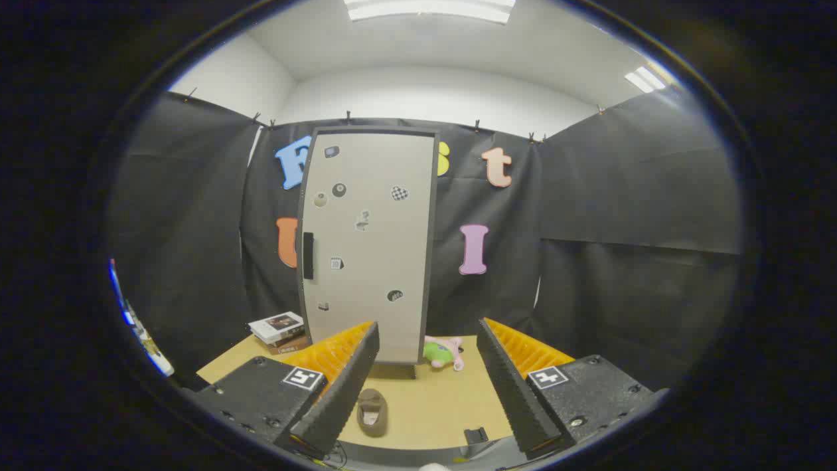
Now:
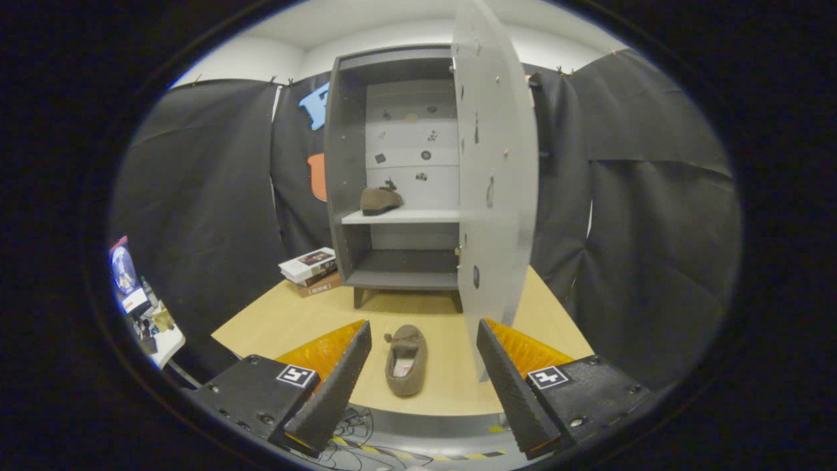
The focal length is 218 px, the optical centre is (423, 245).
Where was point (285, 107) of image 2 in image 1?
[261, 153]
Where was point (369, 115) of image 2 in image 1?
hidden
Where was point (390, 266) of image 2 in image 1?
hidden
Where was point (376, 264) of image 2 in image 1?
hidden
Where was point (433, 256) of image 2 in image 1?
hidden
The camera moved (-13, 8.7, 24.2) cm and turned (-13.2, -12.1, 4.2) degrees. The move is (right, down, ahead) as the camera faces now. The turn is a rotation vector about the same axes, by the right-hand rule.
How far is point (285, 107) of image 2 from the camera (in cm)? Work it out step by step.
Match in image 1: (261, 153)
Lens distortion: too large to triangulate
Estimated depth ~ 82.0 cm
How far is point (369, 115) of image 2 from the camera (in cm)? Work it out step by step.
Match in image 1: hidden, so can't triangulate
Estimated depth ~ 68.7 cm
